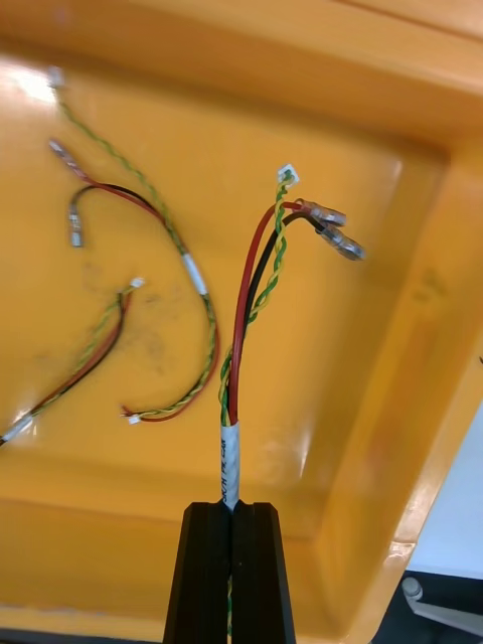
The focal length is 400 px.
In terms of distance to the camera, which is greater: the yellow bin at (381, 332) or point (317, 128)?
yellow bin at (381, 332)
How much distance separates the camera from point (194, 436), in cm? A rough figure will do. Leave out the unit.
25
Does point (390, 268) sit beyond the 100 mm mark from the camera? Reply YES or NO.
YES
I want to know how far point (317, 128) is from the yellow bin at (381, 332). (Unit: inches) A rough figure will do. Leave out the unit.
5
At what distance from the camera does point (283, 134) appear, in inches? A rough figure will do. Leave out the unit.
8
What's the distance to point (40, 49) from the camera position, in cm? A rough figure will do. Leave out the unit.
18
